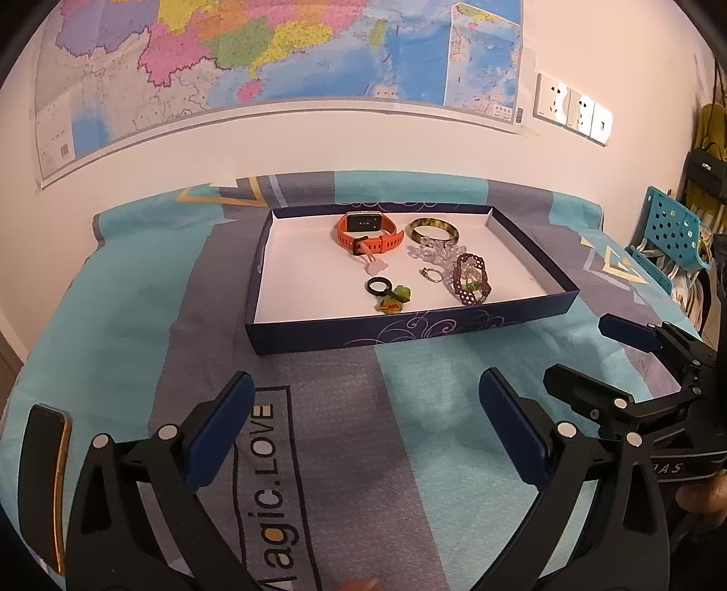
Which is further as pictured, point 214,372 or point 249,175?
point 249,175

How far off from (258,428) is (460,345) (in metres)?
0.156

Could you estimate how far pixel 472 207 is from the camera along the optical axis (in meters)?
0.348

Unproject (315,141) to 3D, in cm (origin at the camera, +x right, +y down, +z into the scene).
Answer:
(-7.1, -21.4, 34.9)

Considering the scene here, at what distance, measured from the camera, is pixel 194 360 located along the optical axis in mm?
176

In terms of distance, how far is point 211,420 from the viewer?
7.1 centimetres

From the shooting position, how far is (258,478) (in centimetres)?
12.2

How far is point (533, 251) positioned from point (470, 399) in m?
0.208

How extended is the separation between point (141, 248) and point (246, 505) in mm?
358

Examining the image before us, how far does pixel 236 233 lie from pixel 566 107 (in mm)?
600

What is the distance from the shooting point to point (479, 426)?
15.5cm

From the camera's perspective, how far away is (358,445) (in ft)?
0.475

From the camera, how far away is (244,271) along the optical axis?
0.258 metres

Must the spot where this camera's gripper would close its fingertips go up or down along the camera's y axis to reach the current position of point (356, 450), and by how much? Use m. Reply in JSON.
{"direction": "down", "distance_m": 0.055}

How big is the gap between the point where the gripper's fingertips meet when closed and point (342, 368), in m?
0.061

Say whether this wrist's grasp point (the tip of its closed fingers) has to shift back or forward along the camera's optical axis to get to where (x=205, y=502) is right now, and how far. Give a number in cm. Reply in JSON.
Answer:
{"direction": "back", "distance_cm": 2.8}

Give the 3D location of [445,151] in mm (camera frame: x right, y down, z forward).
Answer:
(125, -222, 386)

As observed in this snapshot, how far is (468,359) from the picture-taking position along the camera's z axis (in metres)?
0.196

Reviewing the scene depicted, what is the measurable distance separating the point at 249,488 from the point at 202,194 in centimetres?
37.9

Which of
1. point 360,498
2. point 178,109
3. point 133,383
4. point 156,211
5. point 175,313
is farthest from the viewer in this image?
point 156,211

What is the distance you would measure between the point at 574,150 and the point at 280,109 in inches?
21.68

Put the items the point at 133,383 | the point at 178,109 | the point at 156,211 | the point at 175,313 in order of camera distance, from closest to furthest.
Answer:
the point at 133,383 < the point at 175,313 < the point at 178,109 < the point at 156,211

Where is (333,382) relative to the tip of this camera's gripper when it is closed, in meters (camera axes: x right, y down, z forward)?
(-0.021, 0.024, 0.046)

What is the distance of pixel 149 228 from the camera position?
0.336m

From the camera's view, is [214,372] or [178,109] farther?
[178,109]

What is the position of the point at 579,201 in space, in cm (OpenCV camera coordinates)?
(47.5, -20.4, 46.2)
